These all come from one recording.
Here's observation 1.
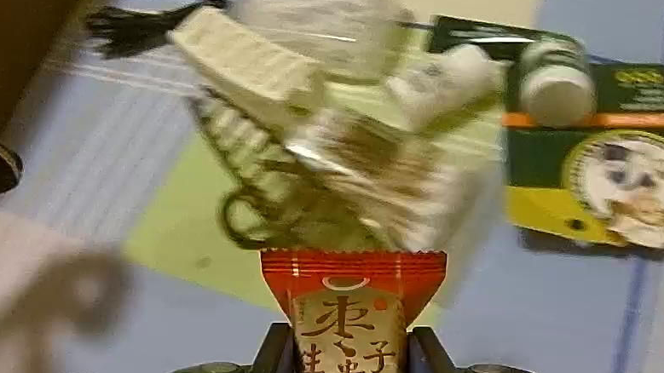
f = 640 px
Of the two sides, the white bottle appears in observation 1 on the right.
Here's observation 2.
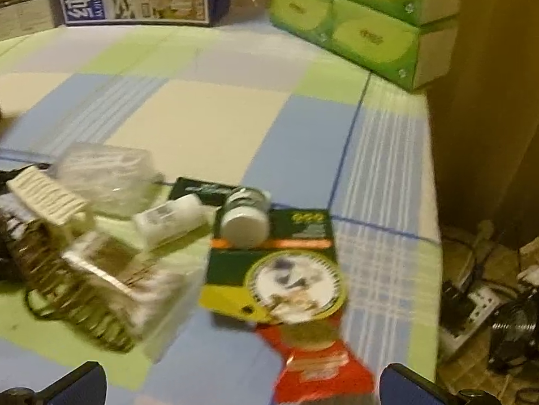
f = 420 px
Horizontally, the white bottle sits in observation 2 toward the left.
